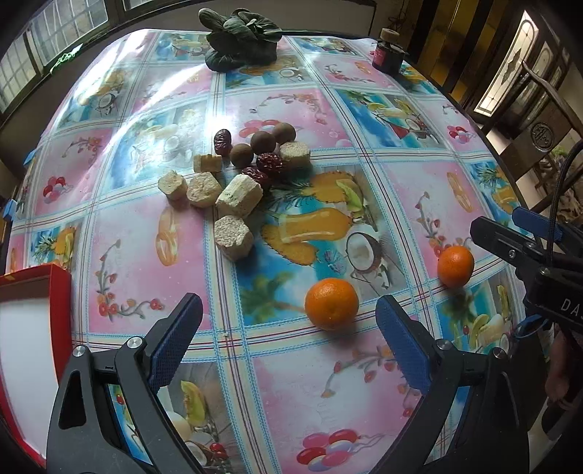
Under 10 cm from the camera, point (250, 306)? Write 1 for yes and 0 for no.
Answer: 0
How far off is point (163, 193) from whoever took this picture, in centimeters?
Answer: Its depth is about 18.1 cm.
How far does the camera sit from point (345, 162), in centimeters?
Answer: Somewhere near 20.4 cm.
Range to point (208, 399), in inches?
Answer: 4.7 in or so.
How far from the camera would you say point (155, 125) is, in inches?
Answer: It's 8.7 in away.
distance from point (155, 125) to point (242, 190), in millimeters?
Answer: Approximately 187 mm.
